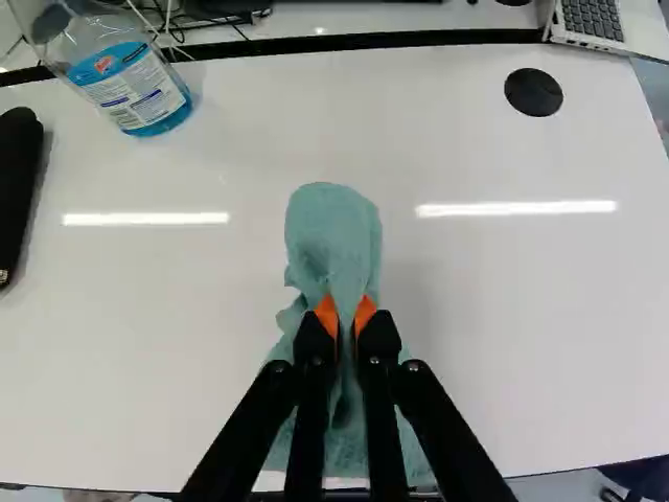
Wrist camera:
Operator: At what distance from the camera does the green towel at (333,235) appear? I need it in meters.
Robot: 0.151
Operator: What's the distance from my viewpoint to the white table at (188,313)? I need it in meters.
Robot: 0.298
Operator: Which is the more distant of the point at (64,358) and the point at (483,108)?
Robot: point at (483,108)
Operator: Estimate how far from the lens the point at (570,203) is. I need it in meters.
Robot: 0.336
